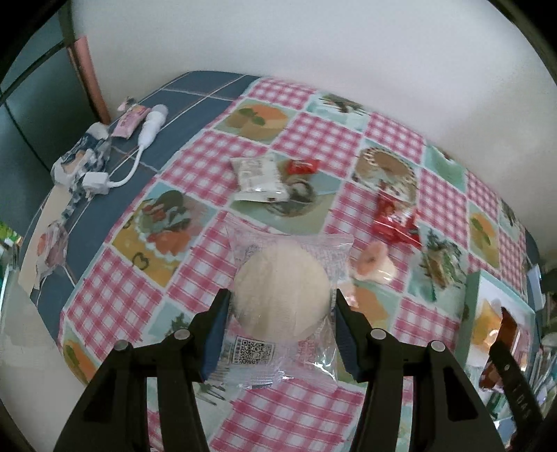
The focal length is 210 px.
1. Measure how much further back the point at <218, 61> is relative to the point at <122, 136>. No need to be exact.
Roughly 5 inches
2. what depth is the point at <449, 174> at
No need to be exact.
Roughly 12 inches
3. Which sits further from the lens, the point at <200, 409> or the point at <241, 306>?
The point at <200, 409>
